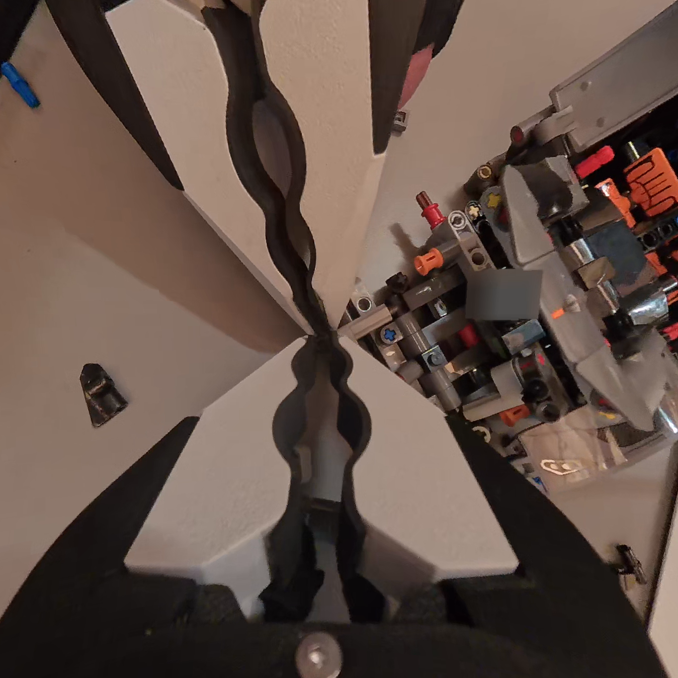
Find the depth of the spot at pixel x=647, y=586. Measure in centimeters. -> Its depth is about 17.1 centimeters.
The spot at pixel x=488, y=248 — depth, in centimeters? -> It's about 14.9 centimeters away.
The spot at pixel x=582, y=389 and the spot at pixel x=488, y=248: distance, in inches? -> Straight line: 2.3 inches.
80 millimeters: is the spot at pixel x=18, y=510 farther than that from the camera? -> Yes.
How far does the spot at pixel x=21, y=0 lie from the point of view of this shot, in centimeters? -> It's about 16.7 centimeters away.
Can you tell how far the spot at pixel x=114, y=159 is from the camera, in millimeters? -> That's 168 millimeters.
